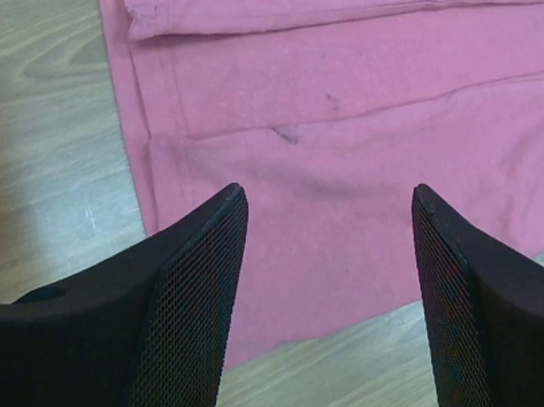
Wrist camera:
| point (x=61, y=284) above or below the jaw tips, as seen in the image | below |
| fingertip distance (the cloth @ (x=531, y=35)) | 25.8 cm |
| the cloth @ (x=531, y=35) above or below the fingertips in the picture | above |
